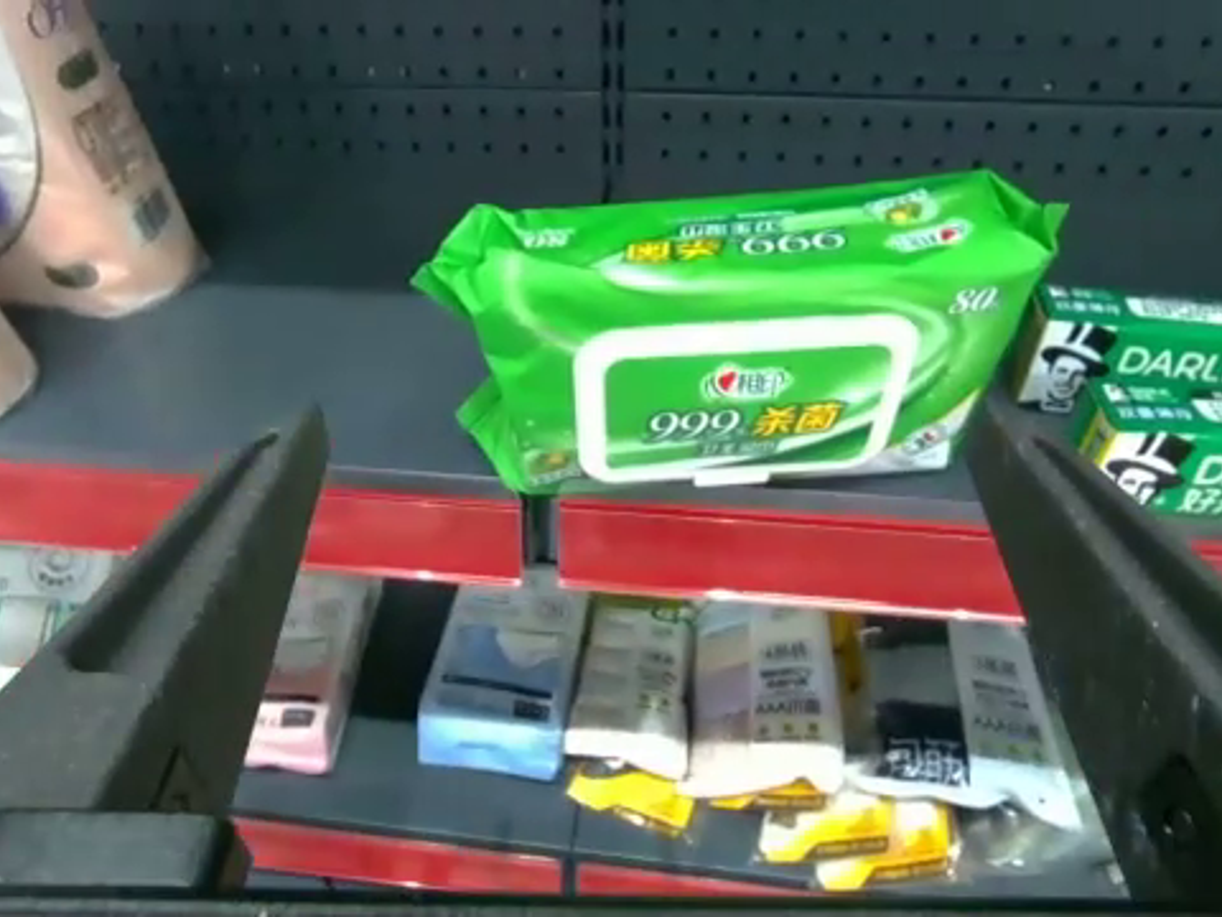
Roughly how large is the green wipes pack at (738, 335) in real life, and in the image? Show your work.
Real size ~ 18.9 cm
Edges: (485, 354), (1018, 316)
Size in pixels = sqrt((1018 - 485)**2 + (354 - 316)**2) = 534 px
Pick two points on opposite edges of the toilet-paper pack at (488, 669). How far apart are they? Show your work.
Real size ~ 11.9 cm
Edges: (435, 660), (571, 683)
Size in pixels = sqrt((571 - 435)**2 + (683 - 660)**2) = 138 px
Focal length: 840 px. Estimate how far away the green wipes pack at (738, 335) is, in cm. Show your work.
Depth = focal length * real size / size in pixels = 840 * 18.9 / 534 = 29.7 cm
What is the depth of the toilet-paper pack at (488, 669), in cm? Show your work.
Depth = focal length * real size / size in pixels = 840 * 11.9 / 138 = 72.4 cm
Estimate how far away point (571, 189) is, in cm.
58.2
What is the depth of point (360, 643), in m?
0.755
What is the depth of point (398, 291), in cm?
46.4
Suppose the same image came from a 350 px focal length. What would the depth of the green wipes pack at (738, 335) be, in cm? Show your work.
Depth = focal length * real size / size in pixels = 350 * 18.9 / 534 = 12.4 cm
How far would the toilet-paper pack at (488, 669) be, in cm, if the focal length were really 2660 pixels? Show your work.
Depth = focal length * real size / size in pixels = 2660 * 11.9 / 138 = 229.4 cm
